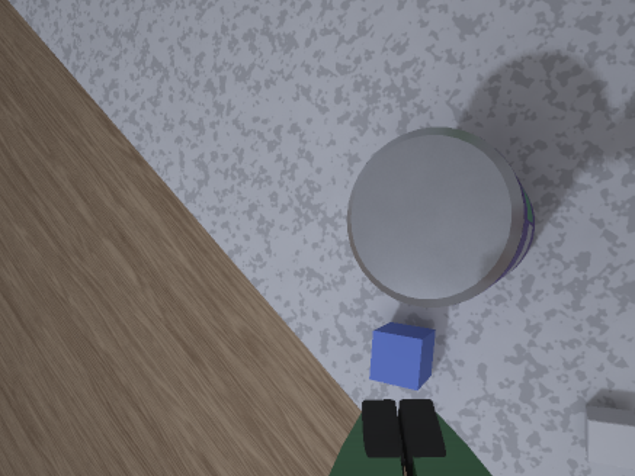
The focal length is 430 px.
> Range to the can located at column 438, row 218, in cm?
approximately 16.8 centimeters
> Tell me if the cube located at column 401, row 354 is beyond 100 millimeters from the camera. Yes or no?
yes
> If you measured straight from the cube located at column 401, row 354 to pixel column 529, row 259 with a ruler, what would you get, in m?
approximately 0.097 meters
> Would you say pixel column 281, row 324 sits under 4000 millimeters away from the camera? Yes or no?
yes
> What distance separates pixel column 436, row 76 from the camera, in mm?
approximately 279 millimeters
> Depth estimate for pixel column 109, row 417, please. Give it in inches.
approximately 76.4 inches
